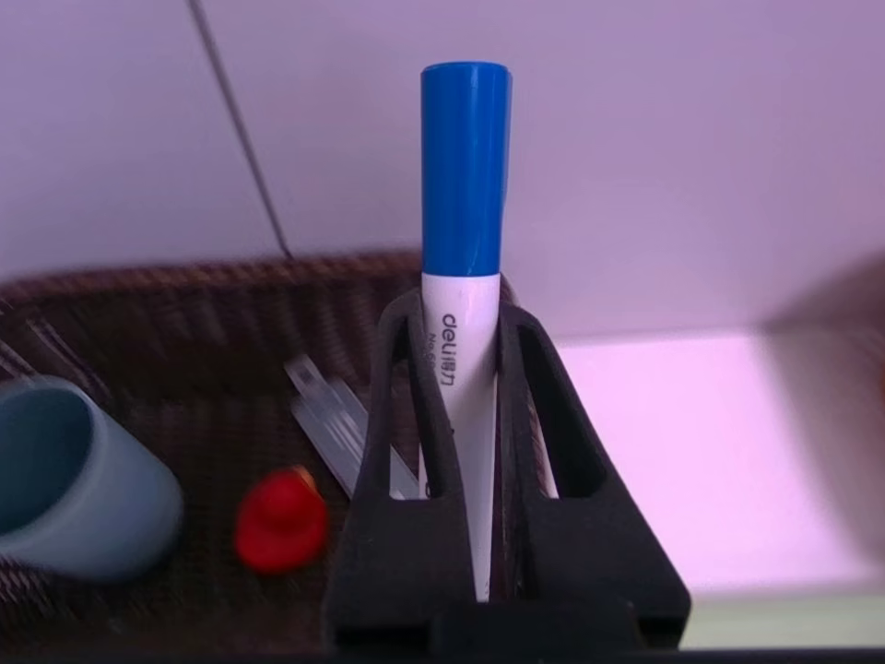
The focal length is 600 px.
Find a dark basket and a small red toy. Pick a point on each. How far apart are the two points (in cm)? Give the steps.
Dark basket: at (174, 339), depth ≈ 34.2 cm
Small red toy: at (281, 528), depth ≈ 31.5 cm
Offset across the image ≈ 12.0 cm
Depth offset = 34.2 − 31.5 = 2.7 cm
Straight-line distance = √(offset across the image² + depth offset²) = √(12.0² + 2.7²) = 12.3 cm
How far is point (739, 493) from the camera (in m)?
0.341
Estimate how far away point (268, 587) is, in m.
0.320
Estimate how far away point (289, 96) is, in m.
0.244
